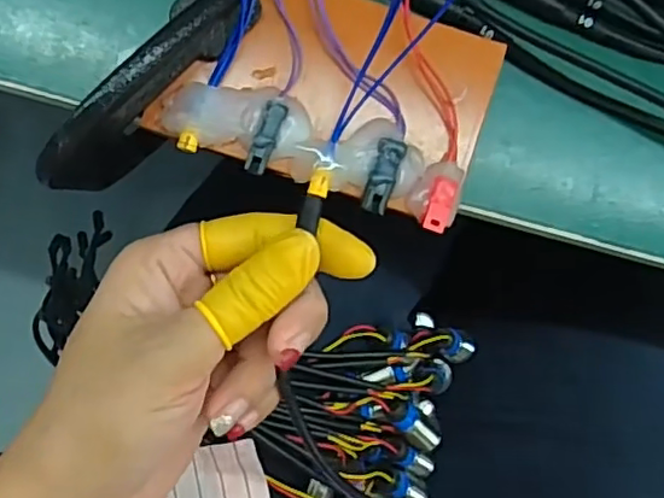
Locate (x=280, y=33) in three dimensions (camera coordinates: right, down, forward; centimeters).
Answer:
(-1.9, -7.9, 25.0)

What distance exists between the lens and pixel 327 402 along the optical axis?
0.38 meters

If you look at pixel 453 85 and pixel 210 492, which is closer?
pixel 453 85

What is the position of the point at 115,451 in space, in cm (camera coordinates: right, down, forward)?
(-7.1, 6.6, 22.4)

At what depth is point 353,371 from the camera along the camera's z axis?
39.5 centimetres

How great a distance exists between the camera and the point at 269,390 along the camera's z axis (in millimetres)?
259

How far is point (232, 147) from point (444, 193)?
0.08 meters

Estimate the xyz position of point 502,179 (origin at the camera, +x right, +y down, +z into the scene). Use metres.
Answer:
(0.065, -0.027, 0.274)

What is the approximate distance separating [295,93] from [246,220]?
50 millimetres

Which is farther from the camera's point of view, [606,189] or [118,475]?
[606,189]

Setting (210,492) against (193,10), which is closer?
(193,10)

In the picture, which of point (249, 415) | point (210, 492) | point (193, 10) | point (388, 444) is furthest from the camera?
point (388, 444)

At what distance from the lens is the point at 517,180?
274mm

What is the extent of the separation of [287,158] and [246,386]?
8.3 cm

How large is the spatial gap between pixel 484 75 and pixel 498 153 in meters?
0.03

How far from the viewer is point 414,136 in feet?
0.84

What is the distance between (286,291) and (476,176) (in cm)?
8.8

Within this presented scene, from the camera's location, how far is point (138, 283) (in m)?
0.24

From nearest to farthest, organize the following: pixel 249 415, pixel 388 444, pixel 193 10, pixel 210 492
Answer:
1. pixel 193 10
2. pixel 249 415
3. pixel 210 492
4. pixel 388 444

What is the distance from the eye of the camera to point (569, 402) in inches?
16.95

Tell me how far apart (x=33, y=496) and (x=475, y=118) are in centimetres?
20.4

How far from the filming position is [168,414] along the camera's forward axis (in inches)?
9.05

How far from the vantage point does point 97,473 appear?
227mm
